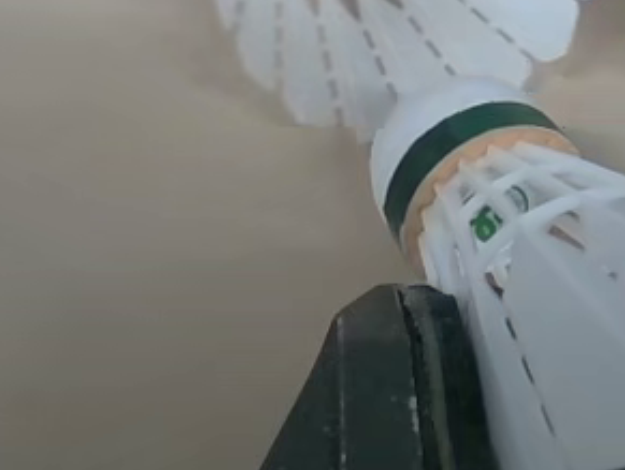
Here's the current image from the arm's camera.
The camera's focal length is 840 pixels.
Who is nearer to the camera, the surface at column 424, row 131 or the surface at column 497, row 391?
The surface at column 497, row 391
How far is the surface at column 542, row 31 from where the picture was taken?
About 138 millimeters
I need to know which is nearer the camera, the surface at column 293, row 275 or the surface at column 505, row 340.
The surface at column 505, row 340
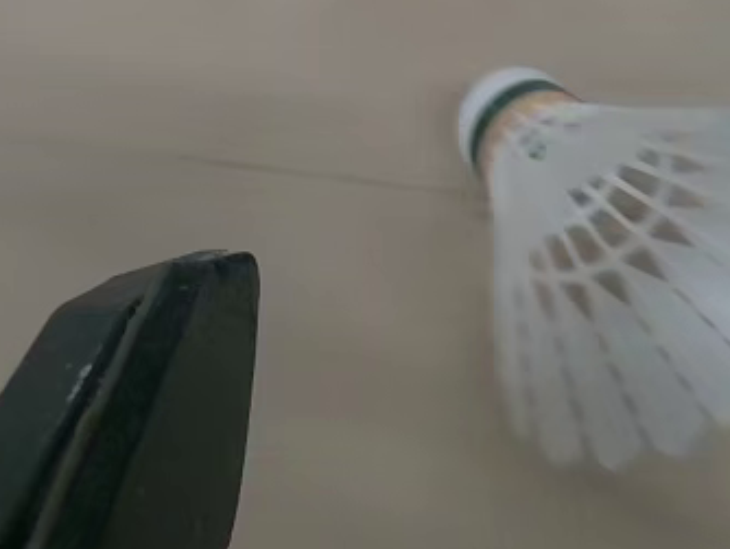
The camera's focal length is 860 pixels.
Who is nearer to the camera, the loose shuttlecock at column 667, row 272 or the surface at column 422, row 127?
The loose shuttlecock at column 667, row 272
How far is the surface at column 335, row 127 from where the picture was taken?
About 185 millimeters
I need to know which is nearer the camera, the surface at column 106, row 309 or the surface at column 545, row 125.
The surface at column 106, row 309
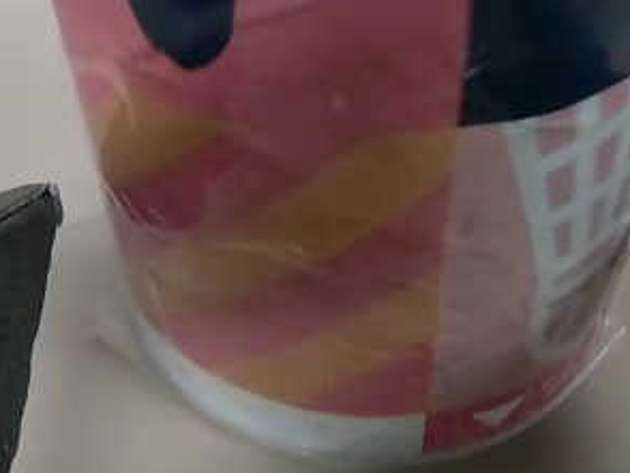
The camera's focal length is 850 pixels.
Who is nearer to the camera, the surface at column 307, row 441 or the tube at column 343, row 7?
The tube at column 343, row 7
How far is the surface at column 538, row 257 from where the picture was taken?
About 76 millimeters
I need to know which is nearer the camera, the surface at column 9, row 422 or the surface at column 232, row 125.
The surface at column 232, row 125
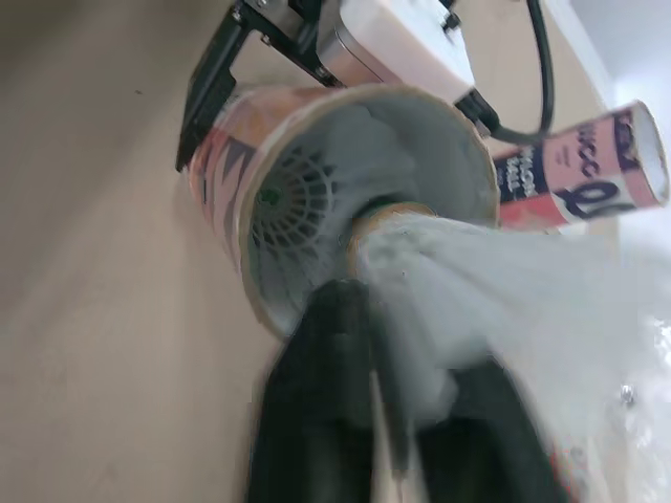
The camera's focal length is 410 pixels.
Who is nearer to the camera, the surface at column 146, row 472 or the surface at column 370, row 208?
The surface at column 370, row 208
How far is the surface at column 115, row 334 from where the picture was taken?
About 174 millimeters
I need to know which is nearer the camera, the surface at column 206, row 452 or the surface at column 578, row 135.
The surface at column 206, row 452
